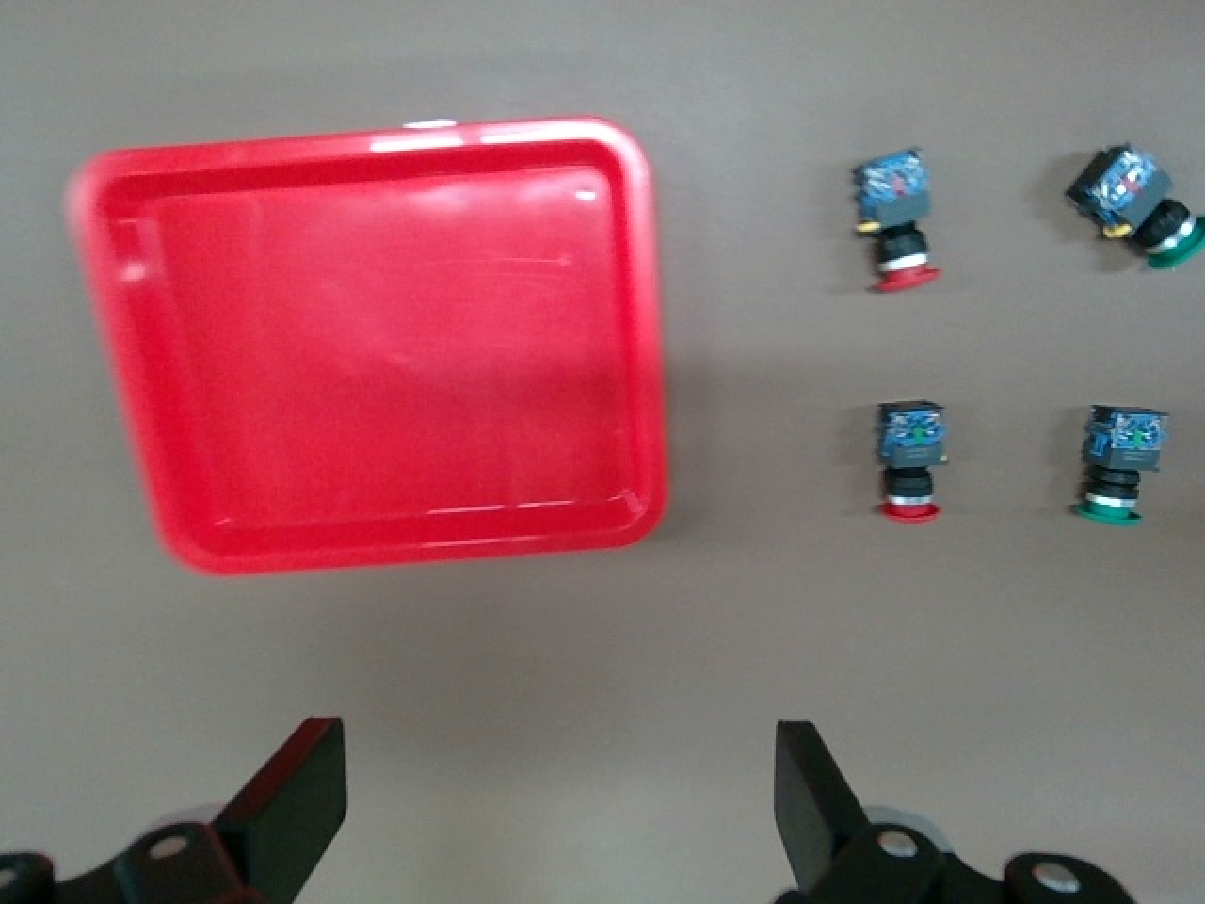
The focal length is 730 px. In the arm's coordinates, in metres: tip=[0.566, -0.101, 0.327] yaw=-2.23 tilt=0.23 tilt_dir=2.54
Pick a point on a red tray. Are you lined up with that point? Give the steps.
Red tray: at (383, 338)
Where the gripper would land: (583, 395)
Gap right in the picture: about -0.128 m
Gap up in the picture: about 0.041 m
Picture right, in the arm's axes = (cos(yaw), sin(yaw)) = (cos(-2.23), sin(-2.23)) = (-0.612, -0.790)
Picture up, in the arm's axes = (-sin(yaw), cos(yaw)) = (0.790, -0.612)
Move = gap right * picture right + gap up * picture up = -0.128 * (-0.612, -0.790) + 0.041 * (0.790, -0.612) = (0.111, 0.076) m
Goal = tip + move = (0.566, -0.101) + (0.111, 0.076) = (0.677, -0.025) m
Distance to move = sqrt(0.111^2 + 0.076^2) = 0.135 m
Lined up (within 0.02 m)? 0.135 >= 0.02, so no
